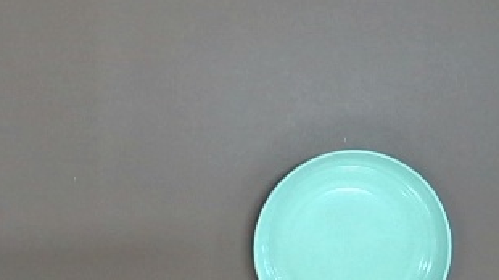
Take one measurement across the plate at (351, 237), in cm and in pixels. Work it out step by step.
Real size ≈ 19.6 cm
Edges: (255, 247), (451, 247)
Apparent size = 451 − 255 = 196 px
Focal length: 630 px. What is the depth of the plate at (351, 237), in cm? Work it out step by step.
Distance from the camera = focal length × real size ÷ apparent size = 630 × 19.6 ÷ 196 = 63.0 cm
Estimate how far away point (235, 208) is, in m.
0.647
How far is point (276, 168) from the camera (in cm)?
64.5
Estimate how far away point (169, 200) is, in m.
0.649
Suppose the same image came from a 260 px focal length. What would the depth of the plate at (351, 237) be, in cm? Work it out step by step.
Distance from the camera = focal length × real size ÷ apparent size = 260 × 19.6 ÷ 196 = 26.0 cm
